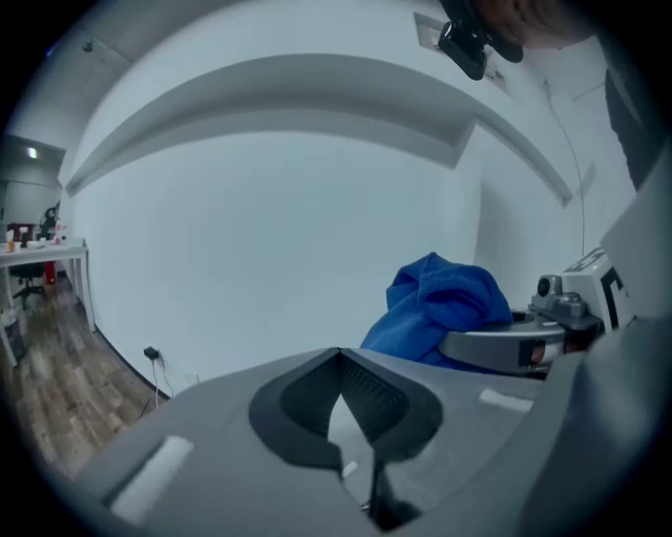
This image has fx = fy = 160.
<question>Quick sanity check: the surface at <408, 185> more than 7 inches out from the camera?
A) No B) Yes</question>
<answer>B</answer>
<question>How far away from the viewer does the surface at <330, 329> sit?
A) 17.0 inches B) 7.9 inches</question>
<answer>A</answer>
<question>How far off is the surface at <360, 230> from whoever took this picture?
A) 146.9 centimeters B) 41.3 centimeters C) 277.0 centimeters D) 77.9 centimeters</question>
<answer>B</answer>
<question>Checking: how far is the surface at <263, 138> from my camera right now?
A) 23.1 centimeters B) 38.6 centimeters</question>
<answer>B</answer>
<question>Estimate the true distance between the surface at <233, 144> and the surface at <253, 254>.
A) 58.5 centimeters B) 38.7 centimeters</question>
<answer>B</answer>
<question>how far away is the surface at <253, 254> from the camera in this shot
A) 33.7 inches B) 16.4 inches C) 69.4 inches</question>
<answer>B</answer>
